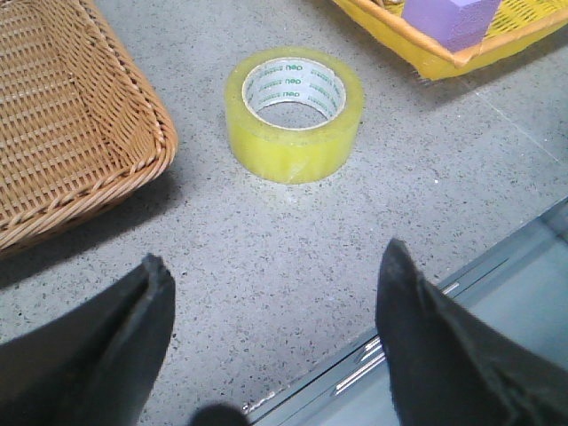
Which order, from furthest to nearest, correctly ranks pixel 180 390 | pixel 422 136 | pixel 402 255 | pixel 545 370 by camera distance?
pixel 422 136, pixel 180 390, pixel 402 255, pixel 545 370

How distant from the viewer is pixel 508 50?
0.388 metres

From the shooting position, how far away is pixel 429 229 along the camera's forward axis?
33.4 centimetres

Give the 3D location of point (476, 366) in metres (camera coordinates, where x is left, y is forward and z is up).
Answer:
(-0.031, 0.072, -0.028)

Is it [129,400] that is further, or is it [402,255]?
[402,255]

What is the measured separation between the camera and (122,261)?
0.307 meters

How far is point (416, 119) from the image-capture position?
399 millimetres

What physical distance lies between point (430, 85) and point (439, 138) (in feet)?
0.224

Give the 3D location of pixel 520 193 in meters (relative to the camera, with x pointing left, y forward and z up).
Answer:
(-0.192, 0.357, -0.001)

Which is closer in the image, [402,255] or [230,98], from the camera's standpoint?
[402,255]

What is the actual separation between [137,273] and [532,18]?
52.9 cm

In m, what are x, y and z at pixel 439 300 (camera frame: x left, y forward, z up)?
(-0.032, 0.091, -0.022)

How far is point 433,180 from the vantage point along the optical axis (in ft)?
1.183

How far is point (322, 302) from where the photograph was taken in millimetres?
297

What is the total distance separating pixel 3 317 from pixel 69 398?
0.864ft

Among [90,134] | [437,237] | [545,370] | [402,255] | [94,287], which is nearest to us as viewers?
[545,370]

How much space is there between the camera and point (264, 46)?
450 millimetres

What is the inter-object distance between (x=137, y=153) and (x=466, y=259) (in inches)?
10.04

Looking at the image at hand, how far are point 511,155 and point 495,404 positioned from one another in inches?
14.14

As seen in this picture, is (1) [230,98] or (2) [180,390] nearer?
(2) [180,390]

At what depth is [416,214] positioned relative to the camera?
341mm

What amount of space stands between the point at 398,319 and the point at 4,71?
0.417 meters

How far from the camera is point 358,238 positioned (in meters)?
0.327
